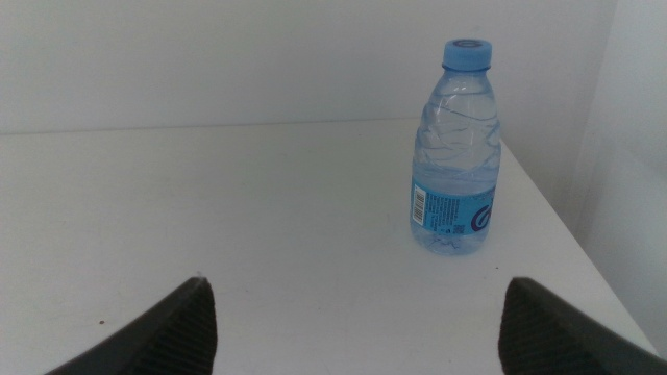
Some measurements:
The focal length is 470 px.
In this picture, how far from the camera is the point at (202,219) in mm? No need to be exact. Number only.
452

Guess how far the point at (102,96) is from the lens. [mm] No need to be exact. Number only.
605

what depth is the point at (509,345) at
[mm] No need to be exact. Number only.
114

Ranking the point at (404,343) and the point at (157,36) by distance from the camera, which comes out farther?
point at (157,36)

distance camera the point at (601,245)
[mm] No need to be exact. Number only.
604

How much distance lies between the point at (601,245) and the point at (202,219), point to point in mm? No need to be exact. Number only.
496

